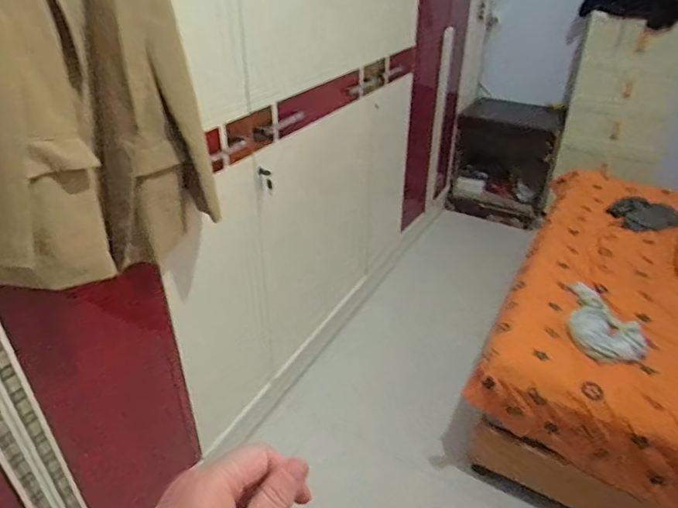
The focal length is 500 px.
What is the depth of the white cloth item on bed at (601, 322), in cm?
162.9
